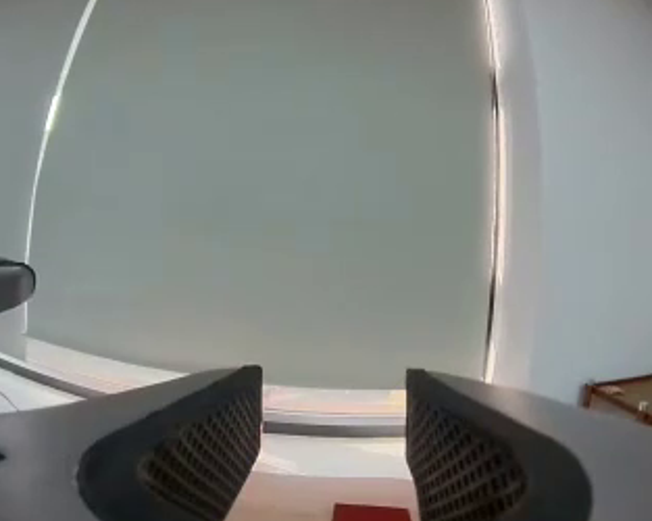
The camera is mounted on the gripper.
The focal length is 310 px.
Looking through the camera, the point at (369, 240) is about 101.9 centimetres away.
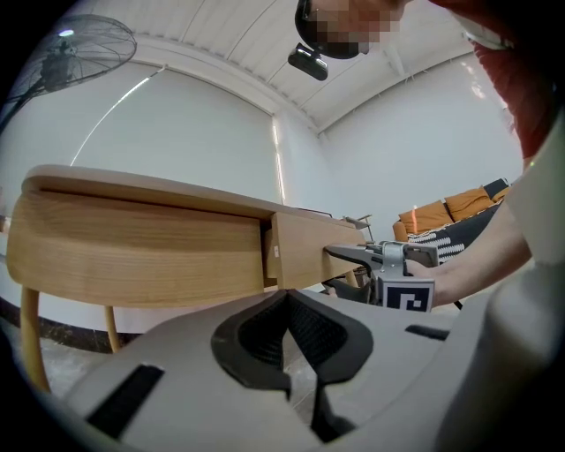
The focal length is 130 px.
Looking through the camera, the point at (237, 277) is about 15.8 centimetres away.
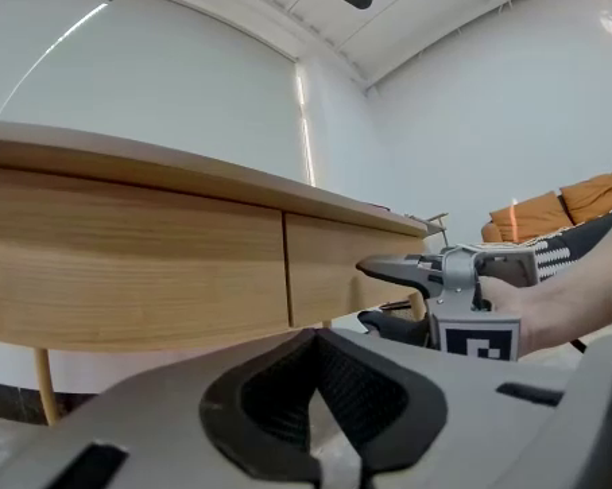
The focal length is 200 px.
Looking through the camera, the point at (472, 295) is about 13.4 centimetres away.
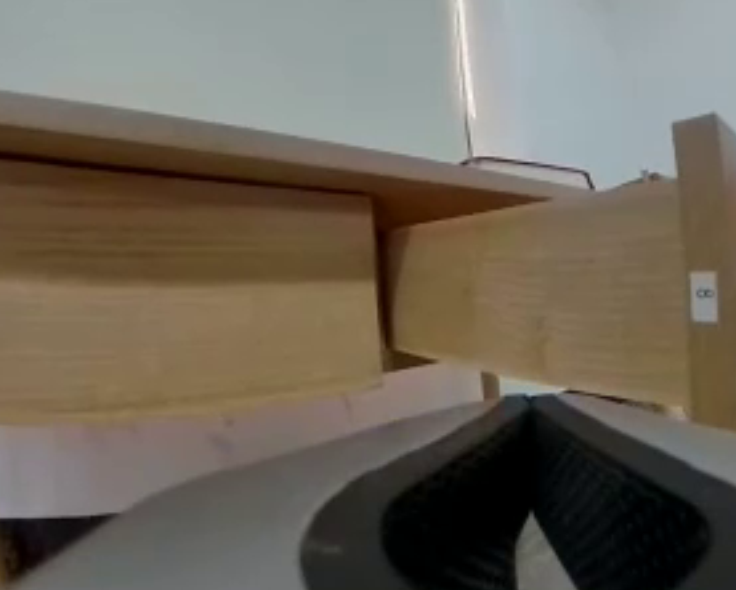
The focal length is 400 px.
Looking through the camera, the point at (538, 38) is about 117.4 centimetres away.
